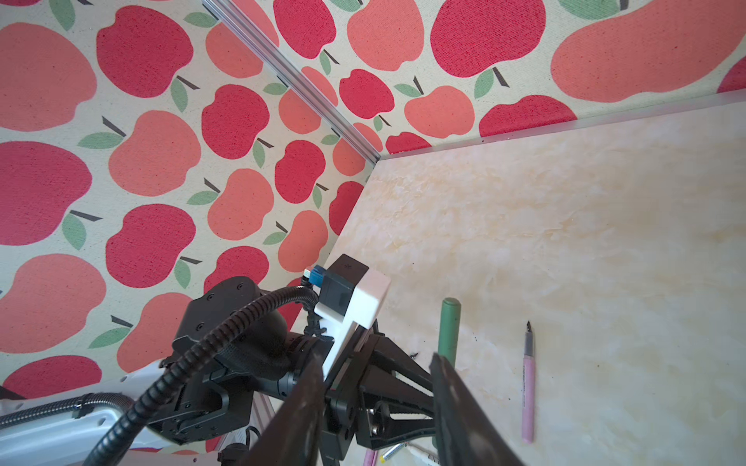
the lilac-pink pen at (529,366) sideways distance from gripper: 19 cm to the right
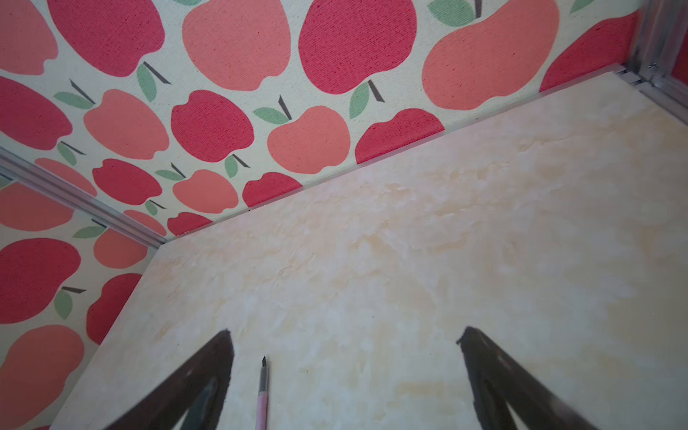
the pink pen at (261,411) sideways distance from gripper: 10 cm to the left
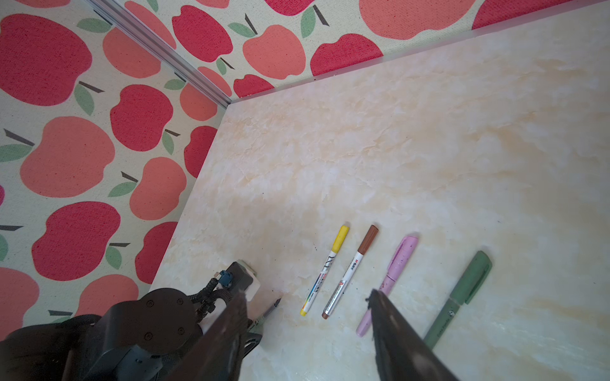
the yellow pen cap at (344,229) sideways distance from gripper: 6 cm to the right
